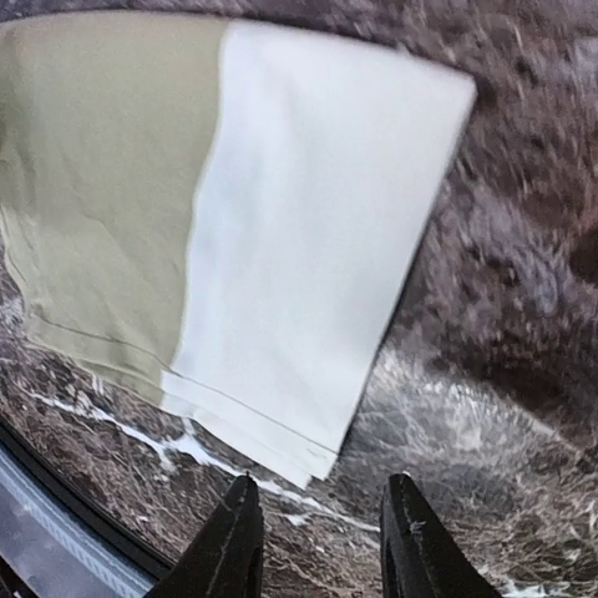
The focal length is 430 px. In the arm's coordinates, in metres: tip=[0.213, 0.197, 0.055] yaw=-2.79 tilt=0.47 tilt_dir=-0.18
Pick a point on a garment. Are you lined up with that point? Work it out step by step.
Garment: at (213, 186)
Spot straight below the gripper: (382, 424)
Error right in the image ≈ -0.061 m
Error up in the image ≈ 0.080 m
Image right, in the arm's axes = (cos(yaw), sin(yaw)) = (cos(-2.79), sin(-2.79)) = (-0.939, -0.344)
Image up, in the arm's axes = (-sin(yaw), cos(yaw)) = (0.344, -0.939)
Move = error right × image right + error up × image up = -0.061 × (-0.939, -0.344) + 0.080 × (0.344, -0.939) = (0.085, -0.054) m
Goal = tip + move = (0.213, 0.197) + (0.085, -0.054) = (0.298, 0.143) m
Length of the move = √(0.085² + (-0.054)²) = 0.101 m
Lined up (within 0.02 m)? 0.101 ≥ 0.02, so no
